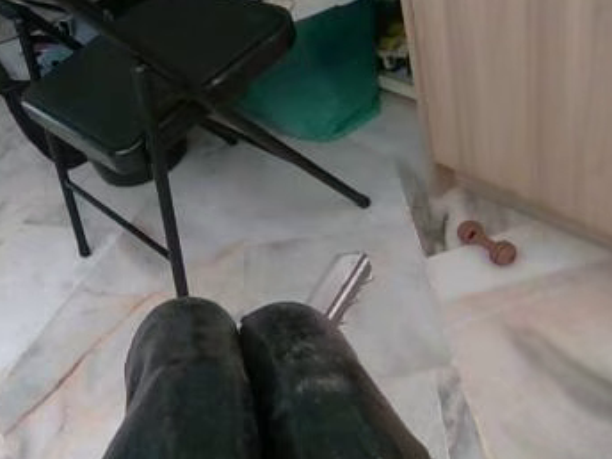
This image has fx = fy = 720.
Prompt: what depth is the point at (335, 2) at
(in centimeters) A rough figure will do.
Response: about 156 centimeters

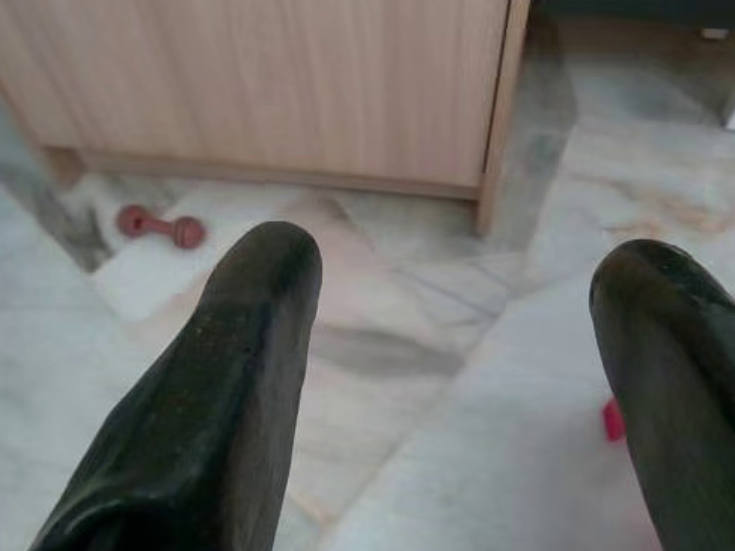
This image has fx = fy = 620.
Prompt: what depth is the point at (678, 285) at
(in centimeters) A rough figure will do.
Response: about 8 centimeters

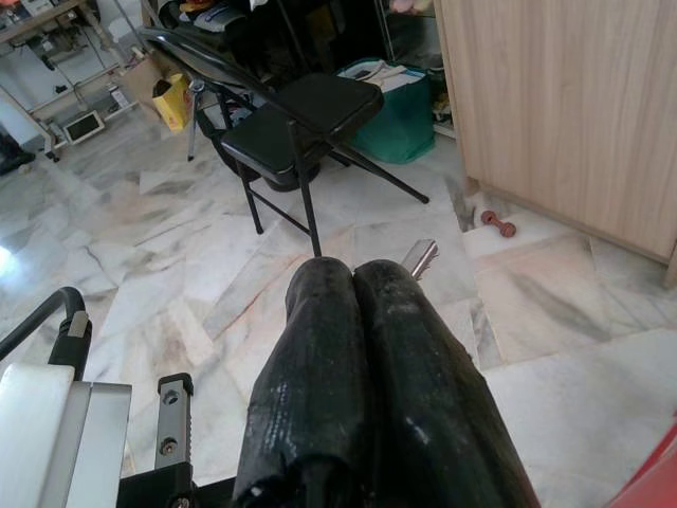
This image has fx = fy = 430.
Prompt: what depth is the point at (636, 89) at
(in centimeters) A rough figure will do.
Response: about 74 centimeters

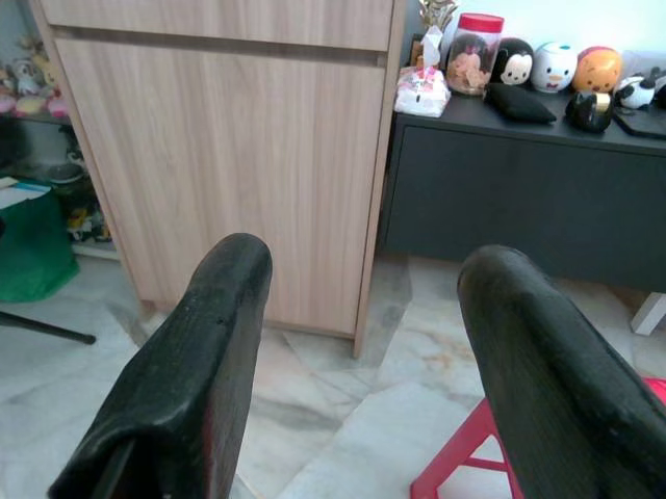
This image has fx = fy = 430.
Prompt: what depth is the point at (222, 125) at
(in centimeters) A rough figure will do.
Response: about 76 centimeters

